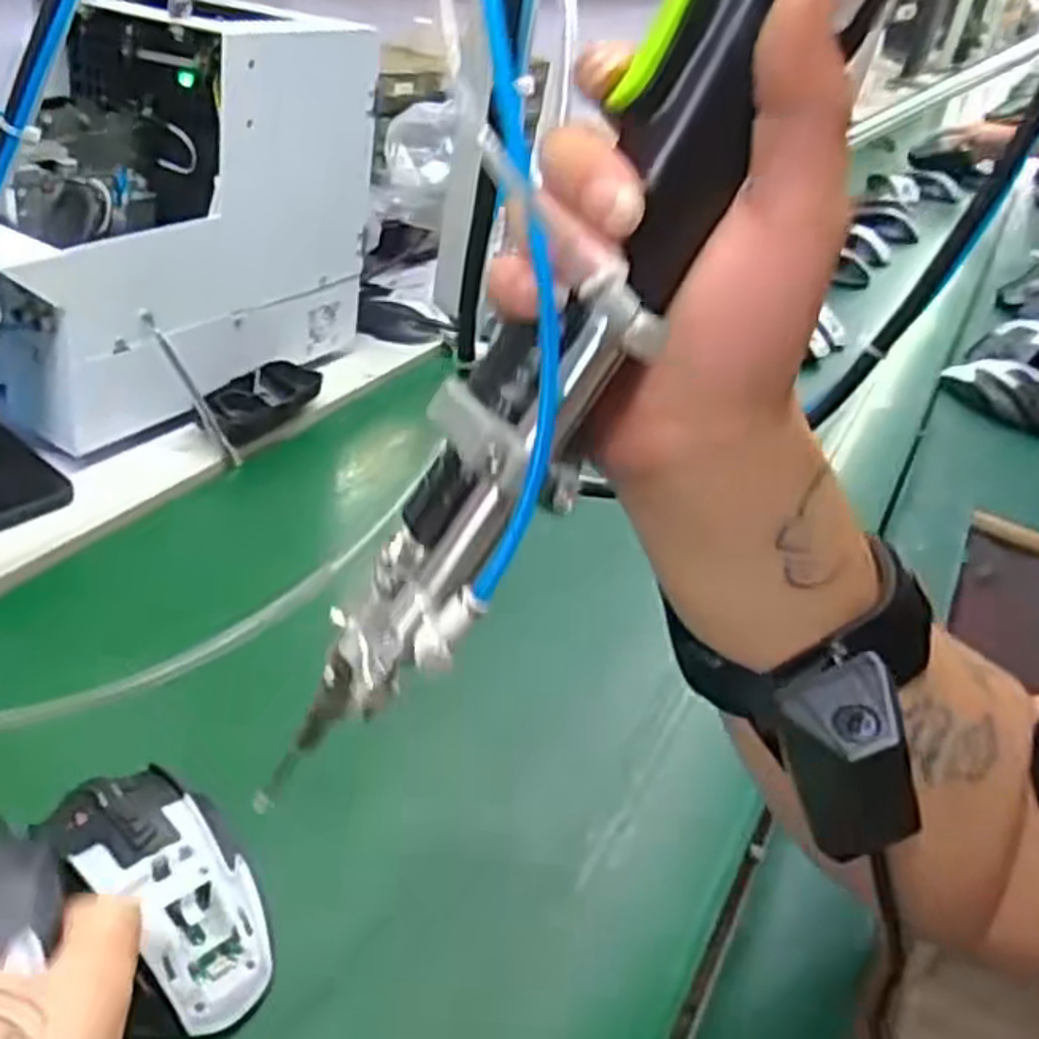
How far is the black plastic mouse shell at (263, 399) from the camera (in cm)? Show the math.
Edge pixels: (217, 425), (321, 373)
Actual span ≈ 9.0 cm
Span in pixels = √((321 - 217)² + (425 - 373)²) = 116 px
Focal length ≈ 950 px
Depth = focal length · actual span / span in pixels = 950 · 9.0 / 116 = 73.7 cm
